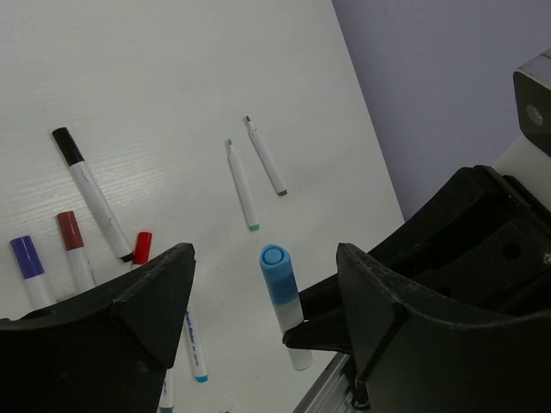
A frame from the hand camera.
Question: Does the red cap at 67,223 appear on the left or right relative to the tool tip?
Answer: left

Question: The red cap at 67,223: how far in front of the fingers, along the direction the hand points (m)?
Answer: 0.076 metres

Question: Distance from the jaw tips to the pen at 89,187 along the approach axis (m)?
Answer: 0.111 metres

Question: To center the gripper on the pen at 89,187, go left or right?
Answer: left

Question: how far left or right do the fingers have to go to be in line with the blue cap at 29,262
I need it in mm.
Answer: left by 173 millimetres

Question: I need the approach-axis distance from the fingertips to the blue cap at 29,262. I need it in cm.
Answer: 4.1 centimetres

